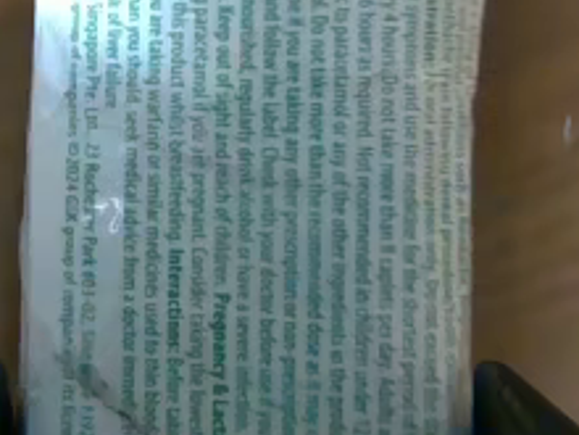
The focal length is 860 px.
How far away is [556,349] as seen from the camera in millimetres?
118

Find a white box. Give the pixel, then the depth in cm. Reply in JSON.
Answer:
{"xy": [259, 122], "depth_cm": 7.7}

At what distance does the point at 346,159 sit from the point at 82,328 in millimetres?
28

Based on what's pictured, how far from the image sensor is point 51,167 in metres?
0.08

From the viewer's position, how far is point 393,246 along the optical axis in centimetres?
7.9

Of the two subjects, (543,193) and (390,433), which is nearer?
(390,433)

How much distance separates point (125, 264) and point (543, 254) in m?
0.06

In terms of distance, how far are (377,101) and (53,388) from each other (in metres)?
0.04

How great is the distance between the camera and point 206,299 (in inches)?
3.08

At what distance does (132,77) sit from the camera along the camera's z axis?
0.08 m

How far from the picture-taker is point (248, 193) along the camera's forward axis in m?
0.08

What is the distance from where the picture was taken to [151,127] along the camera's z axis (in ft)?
0.25

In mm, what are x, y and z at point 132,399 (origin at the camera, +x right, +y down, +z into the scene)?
(-14, 16, 79)

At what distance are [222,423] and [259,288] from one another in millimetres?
13

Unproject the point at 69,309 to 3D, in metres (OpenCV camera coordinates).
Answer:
(-0.020, 0.008, 0.078)

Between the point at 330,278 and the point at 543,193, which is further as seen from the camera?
the point at 543,193

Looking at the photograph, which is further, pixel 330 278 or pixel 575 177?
pixel 575 177

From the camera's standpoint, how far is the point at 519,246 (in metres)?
0.12
